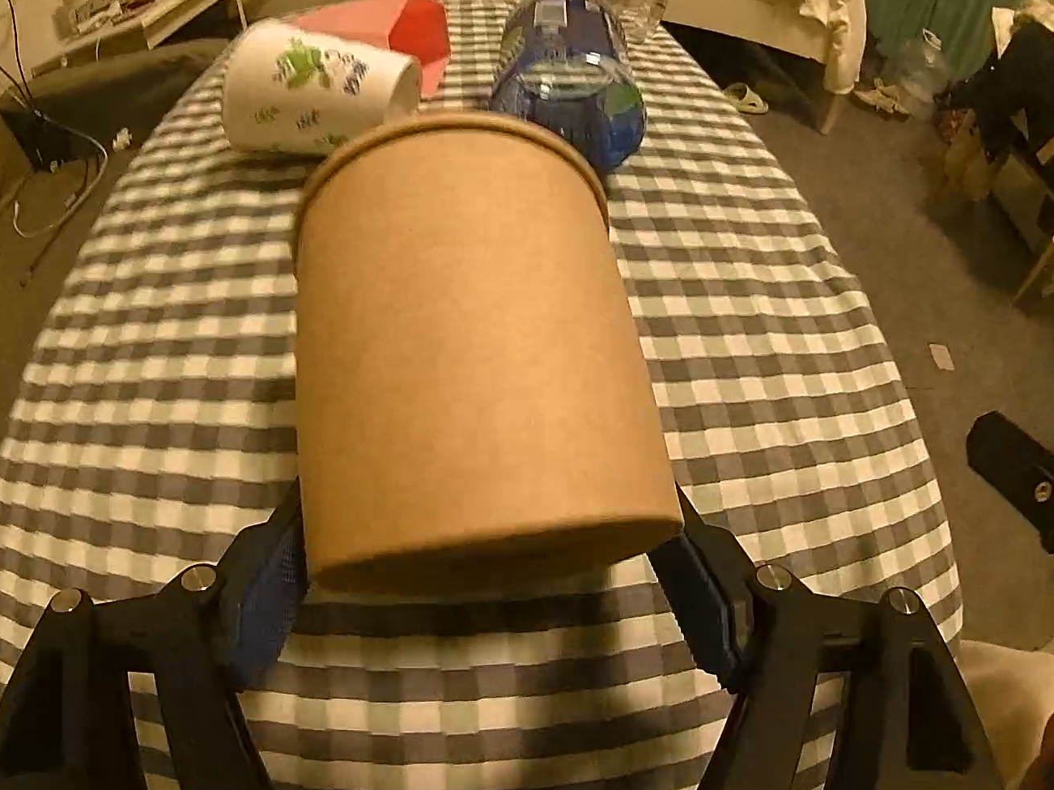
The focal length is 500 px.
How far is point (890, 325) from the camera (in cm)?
82.5
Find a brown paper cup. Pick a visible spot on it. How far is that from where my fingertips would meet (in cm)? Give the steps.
Where the fingertips would meet: at (483, 479), depth ≈ 13.1 cm
Brown paper cup: at (478, 421), depth ≈ 6.9 cm
Forward = object depth − fingertip depth = 6.9 − 13.1 = -6.2 cm
Right of the fingertips ≈ -0.1 cm
Down from the fingertips ≈ -2.5 cm
Total distance = √(forward² + right² + down²) = √((-6.2)² + (-0.1)² + (-2.5)²) = 6.7 cm
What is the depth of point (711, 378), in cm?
16.5
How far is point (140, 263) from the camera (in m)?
0.193
